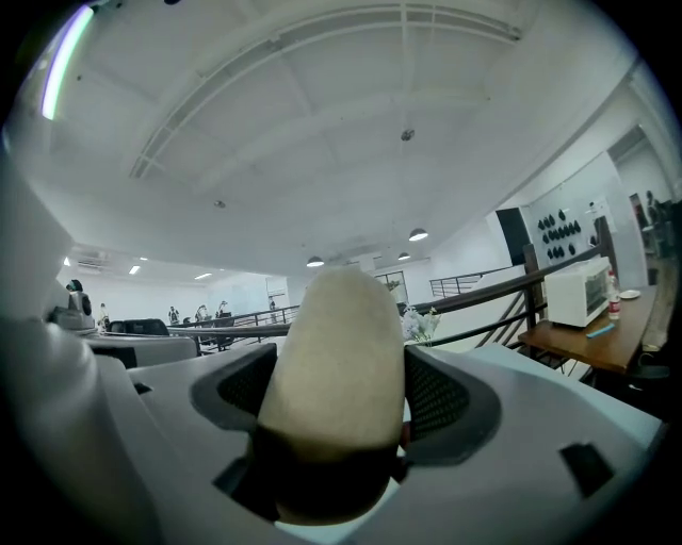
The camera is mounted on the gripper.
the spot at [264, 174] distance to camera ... 2.5 m.
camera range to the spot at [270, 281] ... 6.5 m.
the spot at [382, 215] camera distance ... 4.6 m.
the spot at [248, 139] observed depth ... 1.8 m.
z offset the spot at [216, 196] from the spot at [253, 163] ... 0.4 m.
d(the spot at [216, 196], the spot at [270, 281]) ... 4.4 m.
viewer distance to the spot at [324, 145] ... 2.3 m.
